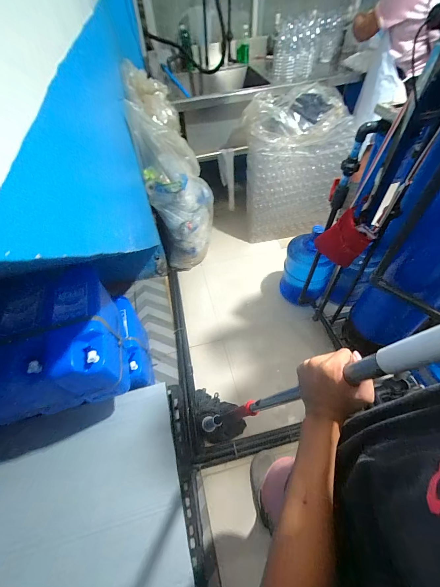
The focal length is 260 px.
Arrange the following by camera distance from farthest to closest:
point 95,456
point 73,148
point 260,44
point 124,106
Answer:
point 260,44, point 73,148, point 124,106, point 95,456

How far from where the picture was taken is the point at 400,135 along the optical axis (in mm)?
801

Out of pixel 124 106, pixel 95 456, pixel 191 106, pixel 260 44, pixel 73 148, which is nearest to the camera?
pixel 95 456

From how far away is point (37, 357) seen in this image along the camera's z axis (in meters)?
0.808

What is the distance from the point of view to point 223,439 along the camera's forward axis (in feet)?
3.700

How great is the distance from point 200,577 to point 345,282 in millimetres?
1303

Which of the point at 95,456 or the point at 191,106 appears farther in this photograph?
the point at 191,106

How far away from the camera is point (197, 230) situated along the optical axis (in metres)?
1.577

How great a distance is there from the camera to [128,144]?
1.189 m

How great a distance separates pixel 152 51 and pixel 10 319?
1.648m

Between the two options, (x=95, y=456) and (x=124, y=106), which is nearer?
(x=95, y=456)

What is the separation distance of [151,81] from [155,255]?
88.3 cm

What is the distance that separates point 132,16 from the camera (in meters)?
1.410

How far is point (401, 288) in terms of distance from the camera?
950 mm

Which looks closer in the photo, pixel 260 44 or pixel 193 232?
pixel 193 232

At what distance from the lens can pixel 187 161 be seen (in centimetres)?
139.4

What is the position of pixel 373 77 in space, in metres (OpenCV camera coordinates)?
(0.901, -1.266, 1.551)

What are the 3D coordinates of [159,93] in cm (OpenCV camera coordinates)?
(-30.0, -98.9, 131.2)

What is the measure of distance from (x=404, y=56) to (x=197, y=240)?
4.367ft

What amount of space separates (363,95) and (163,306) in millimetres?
1740

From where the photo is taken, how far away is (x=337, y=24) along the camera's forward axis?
1.687m

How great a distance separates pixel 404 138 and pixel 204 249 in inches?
45.09

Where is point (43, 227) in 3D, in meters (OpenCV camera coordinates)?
(-0.919, -0.341, 1.379)
